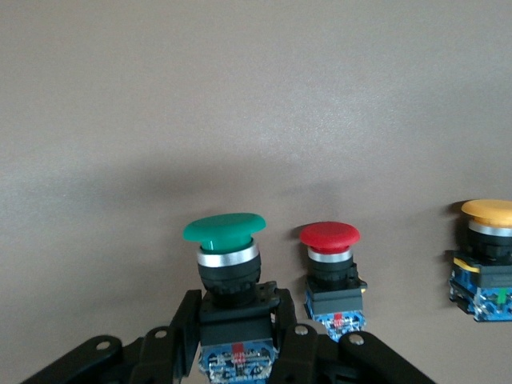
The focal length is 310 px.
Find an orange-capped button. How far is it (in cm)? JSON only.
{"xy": [488, 211], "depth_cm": 19.9}
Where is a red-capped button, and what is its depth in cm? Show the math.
Location: (330, 235)
Edge pixels: (299, 237), (359, 237)
Span in the image = 359 − 299 = 60 px
Real span ≈ 3.7 cm
Depth = focal length × real span / span in the image = 310 × 3.7 / 60 = 19.1 cm
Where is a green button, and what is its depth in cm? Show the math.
Location: (225, 232)
Edge pixels: (184, 238), (264, 228)
Span in the image = √((264 − 184)² + (238 − 228)²) = 81 px
Real span ≈ 3.6 cm
Depth = focal length × real span / span in the image = 310 × 3.6 / 81 = 13.8 cm
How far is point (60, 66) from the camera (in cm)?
20.0
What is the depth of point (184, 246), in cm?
21.8
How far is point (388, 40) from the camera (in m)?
0.203
